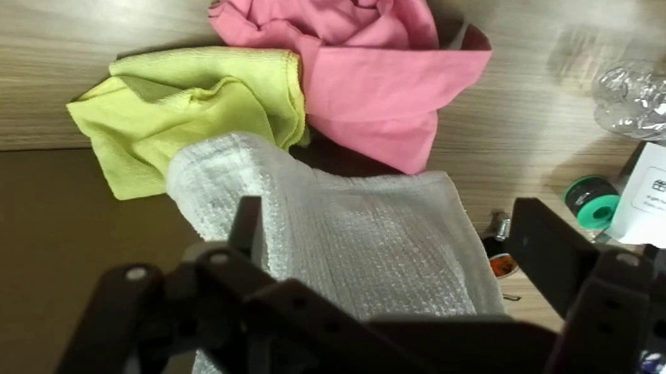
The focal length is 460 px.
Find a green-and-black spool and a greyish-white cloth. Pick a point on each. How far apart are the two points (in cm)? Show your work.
Green-and-black spool: at (589, 195), depth ≈ 48.2 cm
Greyish-white cloth: at (372, 236), depth ≈ 32.4 cm
Difference in the image plane ≈ 25.1 cm
Depth difference = 48.2 - 32.4 = 15.8 cm
Total distance = √(difference in the image plane² + depth difference²) = √(25.1² + 15.8²) = 29.7 cm
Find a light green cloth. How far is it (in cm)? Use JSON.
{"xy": [189, 94], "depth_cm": 34.2}
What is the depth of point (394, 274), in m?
0.29
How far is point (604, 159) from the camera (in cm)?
48.5
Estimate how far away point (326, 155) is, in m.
0.42
